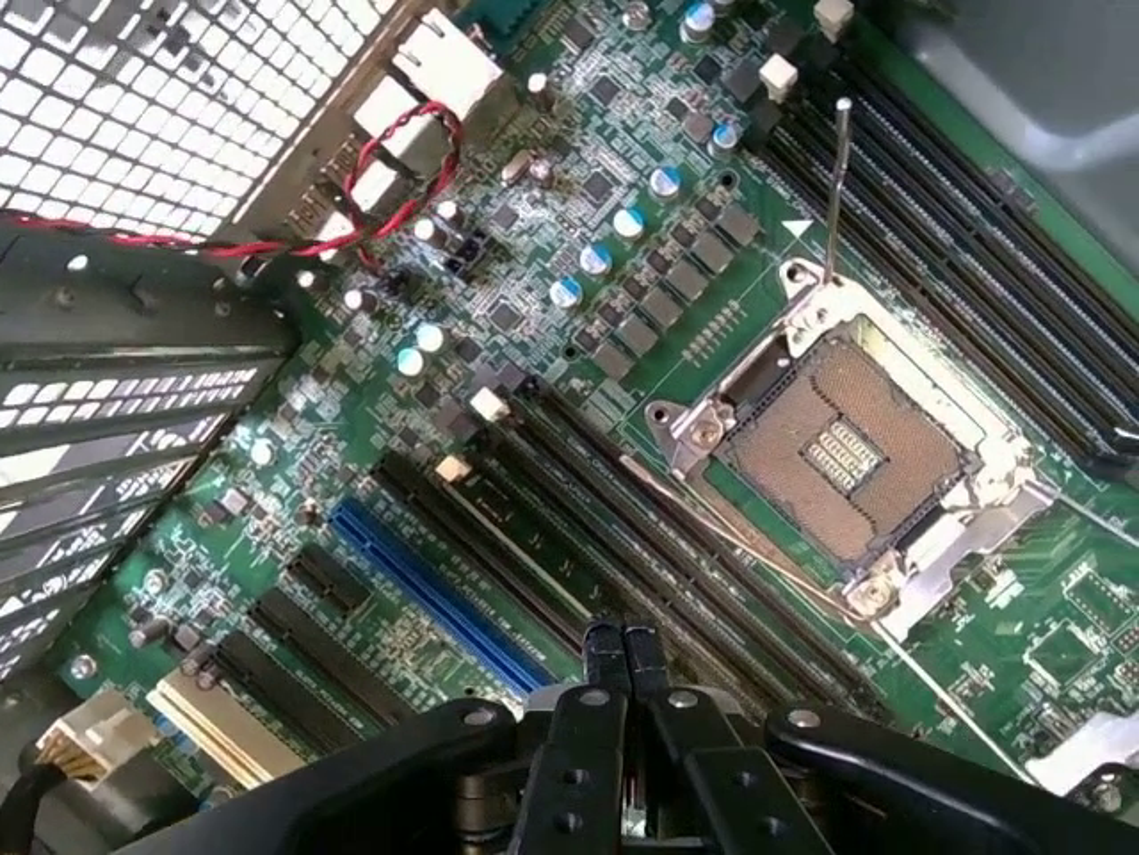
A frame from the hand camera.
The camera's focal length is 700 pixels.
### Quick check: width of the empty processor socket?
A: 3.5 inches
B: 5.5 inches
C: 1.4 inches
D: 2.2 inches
D: 2.2 inches

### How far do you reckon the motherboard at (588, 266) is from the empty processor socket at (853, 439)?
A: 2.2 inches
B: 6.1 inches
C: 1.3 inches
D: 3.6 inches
D: 3.6 inches

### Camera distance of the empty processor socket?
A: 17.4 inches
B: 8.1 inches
B: 8.1 inches

